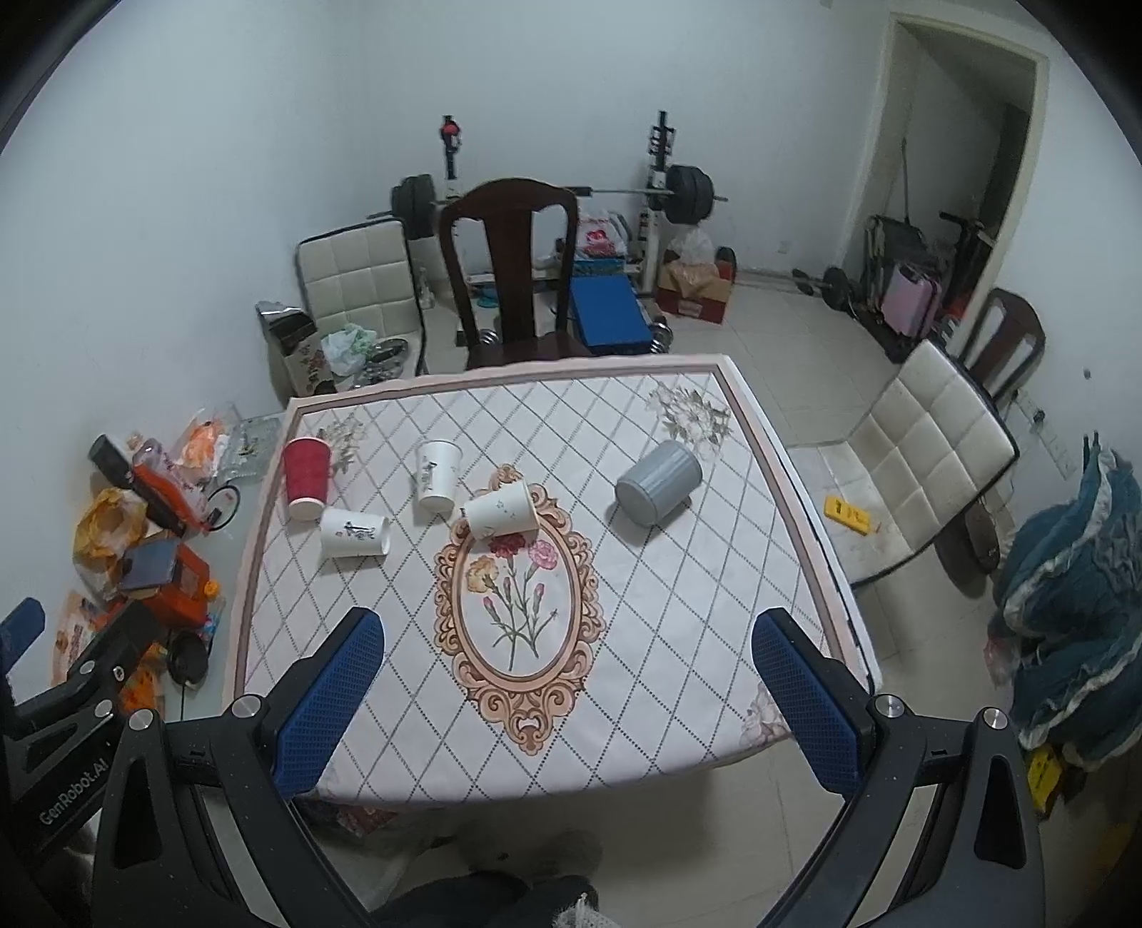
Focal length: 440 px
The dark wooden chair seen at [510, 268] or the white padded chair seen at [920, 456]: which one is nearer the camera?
The white padded chair.

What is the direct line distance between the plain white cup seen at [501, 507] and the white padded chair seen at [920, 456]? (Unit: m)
1.040 metres.

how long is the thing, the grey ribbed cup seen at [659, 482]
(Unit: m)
0.128 metres.

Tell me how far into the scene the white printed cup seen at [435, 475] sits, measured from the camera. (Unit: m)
0.600 metres.

